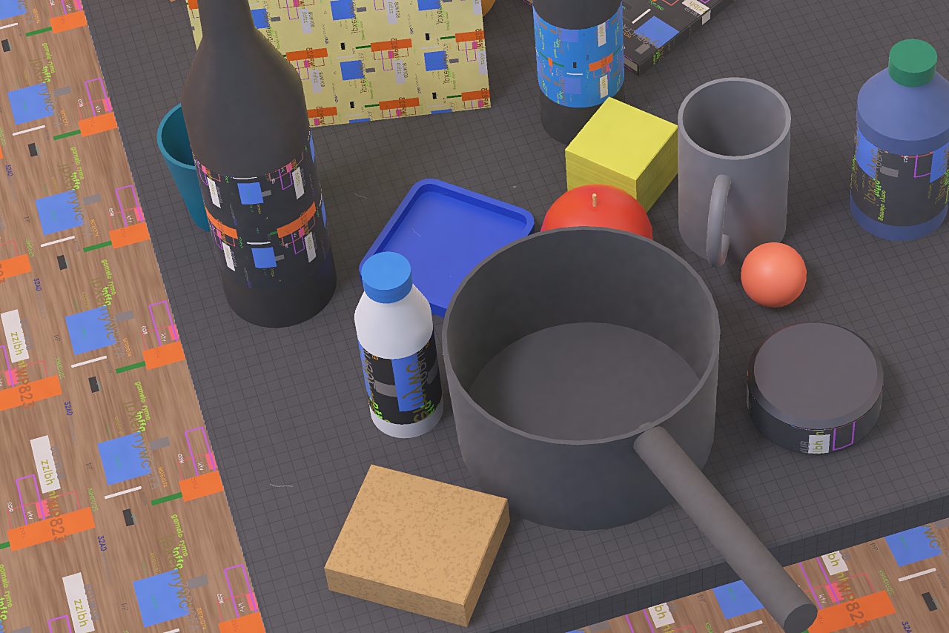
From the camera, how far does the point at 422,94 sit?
1737mm

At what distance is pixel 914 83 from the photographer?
1.558m

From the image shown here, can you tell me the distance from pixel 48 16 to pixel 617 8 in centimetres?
170.3

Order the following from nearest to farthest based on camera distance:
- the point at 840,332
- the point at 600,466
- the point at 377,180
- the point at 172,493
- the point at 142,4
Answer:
the point at 600,466, the point at 840,332, the point at 377,180, the point at 142,4, the point at 172,493

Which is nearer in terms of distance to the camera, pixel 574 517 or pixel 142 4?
pixel 574 517

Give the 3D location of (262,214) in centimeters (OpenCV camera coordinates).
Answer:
(-13.4, -6.4, 155.2)

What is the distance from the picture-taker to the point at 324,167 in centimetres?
172.9

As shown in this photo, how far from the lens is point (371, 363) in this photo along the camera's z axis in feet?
5.004

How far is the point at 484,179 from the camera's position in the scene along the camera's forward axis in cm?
171.2

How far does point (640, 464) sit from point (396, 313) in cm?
17.4

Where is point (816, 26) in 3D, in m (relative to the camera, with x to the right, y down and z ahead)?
(0.248, -0.210, 1.782)

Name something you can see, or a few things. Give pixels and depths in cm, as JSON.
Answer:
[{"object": "box", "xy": [418, 545], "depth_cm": 149.4}, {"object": "pot", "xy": [597, 374], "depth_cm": 159.3}]

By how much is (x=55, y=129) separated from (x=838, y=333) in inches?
67.39

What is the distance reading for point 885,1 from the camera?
1.793 metres

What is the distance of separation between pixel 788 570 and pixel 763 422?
3.556ft

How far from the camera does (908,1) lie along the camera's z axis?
1.791 m

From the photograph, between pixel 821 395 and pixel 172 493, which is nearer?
pixel 821 395

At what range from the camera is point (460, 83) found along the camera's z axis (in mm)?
1731
